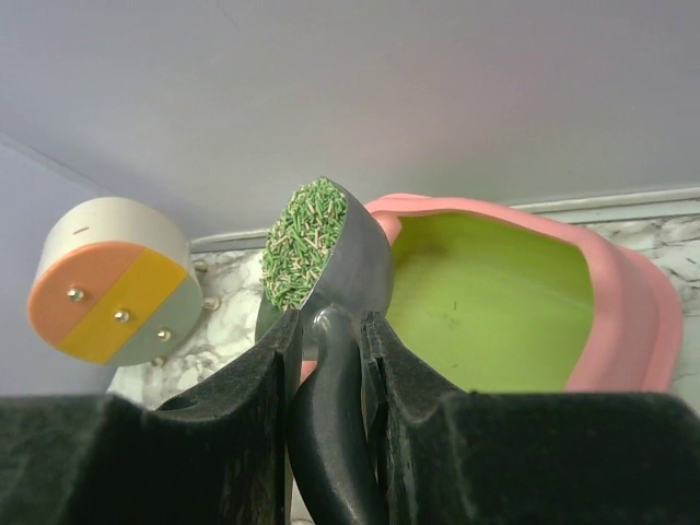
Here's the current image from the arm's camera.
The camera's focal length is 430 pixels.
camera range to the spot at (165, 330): 721 mm
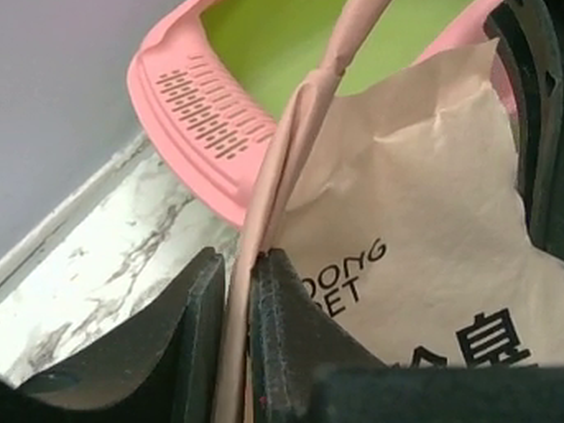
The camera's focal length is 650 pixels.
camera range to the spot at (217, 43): 557 mm
